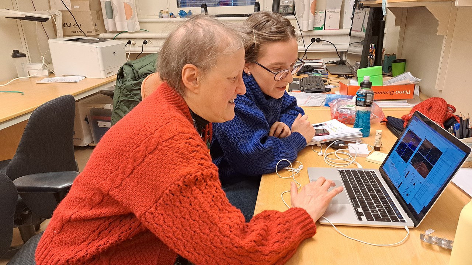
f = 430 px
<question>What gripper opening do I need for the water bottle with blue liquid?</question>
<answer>0.06 m.</answer>
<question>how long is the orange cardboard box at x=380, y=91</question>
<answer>0.32 m.</answer>
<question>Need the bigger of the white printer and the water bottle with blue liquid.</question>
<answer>The white printer.</answer>
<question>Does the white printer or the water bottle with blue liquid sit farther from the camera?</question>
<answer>The white printer.</answer>
